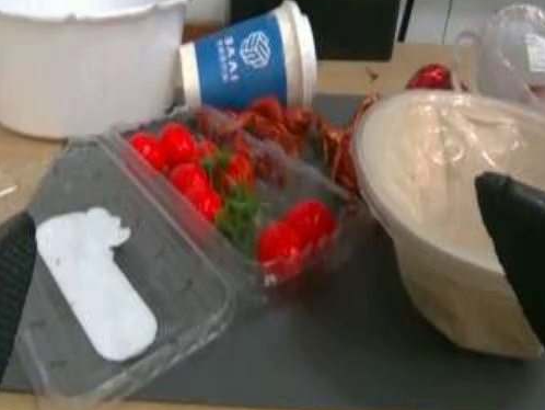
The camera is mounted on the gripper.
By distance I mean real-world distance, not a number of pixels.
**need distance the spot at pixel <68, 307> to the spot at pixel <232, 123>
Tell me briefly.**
I get 7.3 inches.

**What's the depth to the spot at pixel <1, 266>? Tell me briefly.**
The camera is 3.8 inches from the spot at pixel <1, 266>.

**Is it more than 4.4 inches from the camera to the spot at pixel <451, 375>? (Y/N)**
Y.

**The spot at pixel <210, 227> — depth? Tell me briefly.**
Estimated at 11.5 inches.

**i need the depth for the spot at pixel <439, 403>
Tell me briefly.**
10.0 inches from the camera.

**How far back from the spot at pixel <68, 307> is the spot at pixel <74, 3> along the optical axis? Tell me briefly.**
11.7 inches, approximately.

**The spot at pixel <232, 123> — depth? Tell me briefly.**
16.4 inches.

